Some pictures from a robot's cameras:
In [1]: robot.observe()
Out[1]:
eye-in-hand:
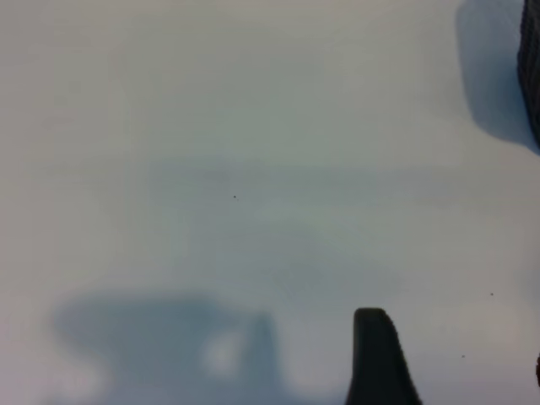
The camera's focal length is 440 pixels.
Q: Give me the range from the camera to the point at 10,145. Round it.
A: 37 cm
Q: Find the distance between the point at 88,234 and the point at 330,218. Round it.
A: 19 cm
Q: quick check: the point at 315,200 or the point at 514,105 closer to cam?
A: the point at 315,200
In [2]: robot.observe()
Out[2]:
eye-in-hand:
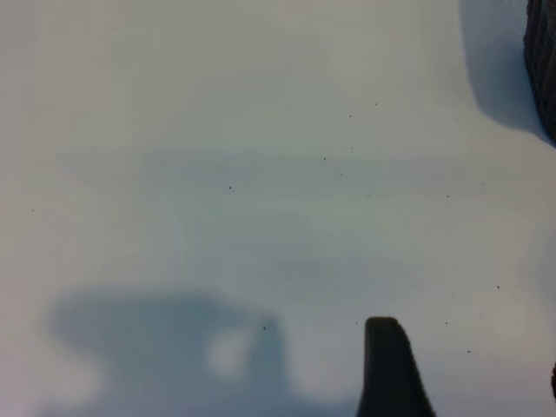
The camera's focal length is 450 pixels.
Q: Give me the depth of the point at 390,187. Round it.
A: 36 cm
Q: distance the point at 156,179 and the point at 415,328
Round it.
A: 22 cm
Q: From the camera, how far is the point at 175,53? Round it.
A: 42 cm
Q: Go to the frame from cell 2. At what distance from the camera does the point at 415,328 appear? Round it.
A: 31 cm
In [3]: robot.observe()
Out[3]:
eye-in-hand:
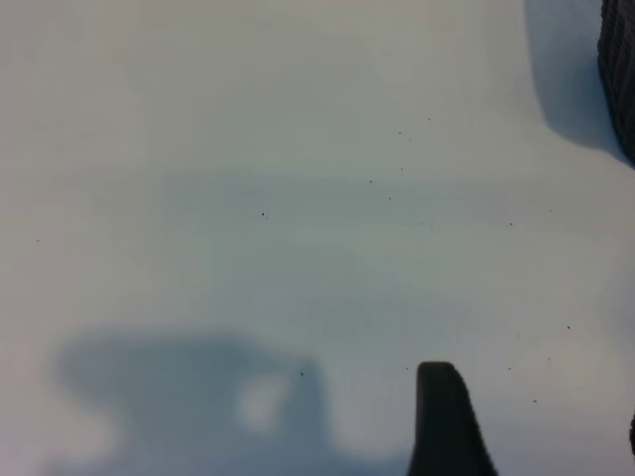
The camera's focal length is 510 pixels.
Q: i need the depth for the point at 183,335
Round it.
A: 31 cm
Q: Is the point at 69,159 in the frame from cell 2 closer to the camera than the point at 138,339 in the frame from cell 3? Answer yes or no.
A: no
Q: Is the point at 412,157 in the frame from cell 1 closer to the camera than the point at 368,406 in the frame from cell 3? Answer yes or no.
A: no
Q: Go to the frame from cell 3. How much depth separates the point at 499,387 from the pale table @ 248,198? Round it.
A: 5 cm
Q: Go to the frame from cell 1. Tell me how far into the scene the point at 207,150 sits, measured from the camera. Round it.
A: 38 cm
